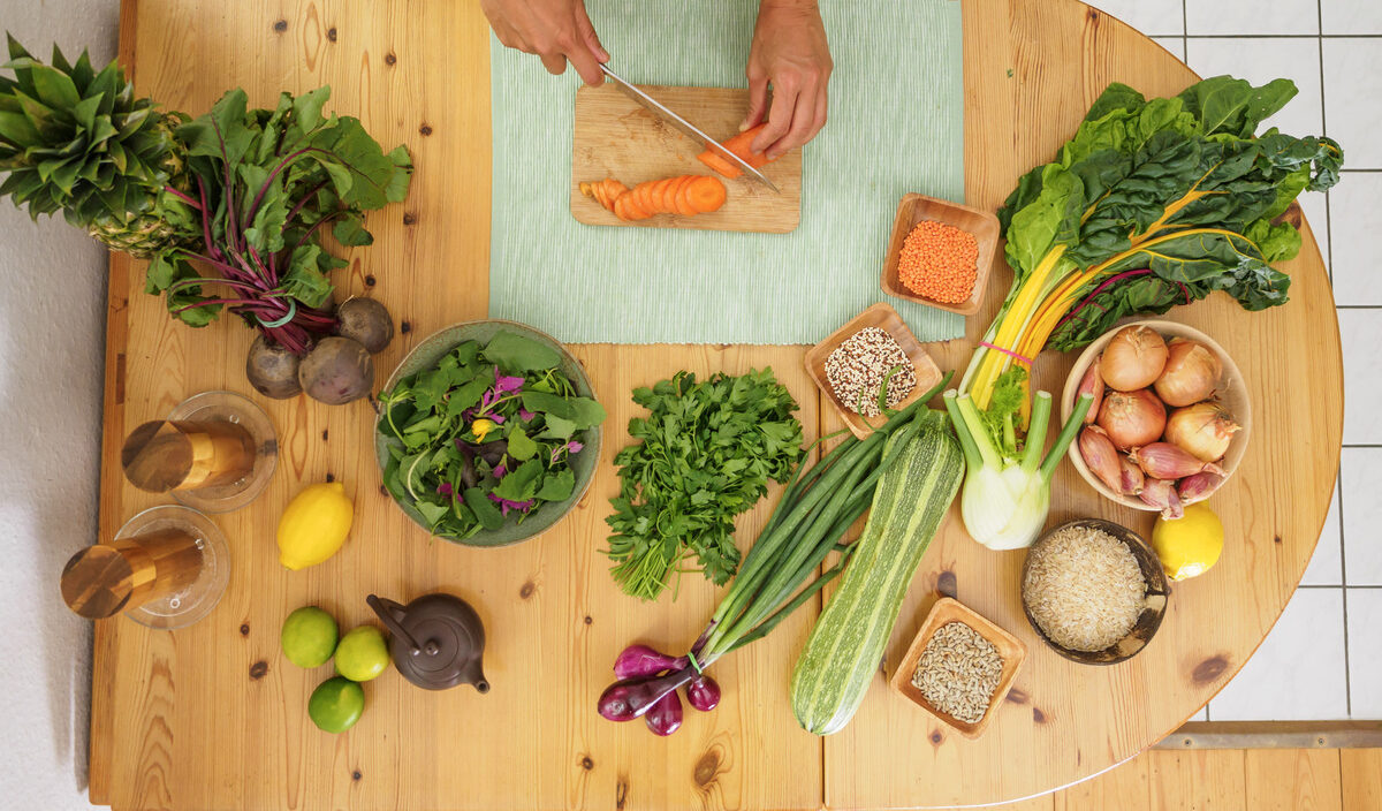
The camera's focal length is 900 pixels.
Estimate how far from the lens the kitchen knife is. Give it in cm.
87.6 centimeters.

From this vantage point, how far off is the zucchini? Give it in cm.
I'd say 85.1 centimeters.

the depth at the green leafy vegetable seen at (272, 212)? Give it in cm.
It's 77.1 centimeters away.

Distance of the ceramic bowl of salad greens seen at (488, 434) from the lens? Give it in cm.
81.4 centimeters or so.

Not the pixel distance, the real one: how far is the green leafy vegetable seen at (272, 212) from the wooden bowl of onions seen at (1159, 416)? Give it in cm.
My estimate is 81.7 centimeters.

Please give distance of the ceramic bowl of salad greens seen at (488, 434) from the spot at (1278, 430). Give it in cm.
The distance is about 77.5 centimeters.

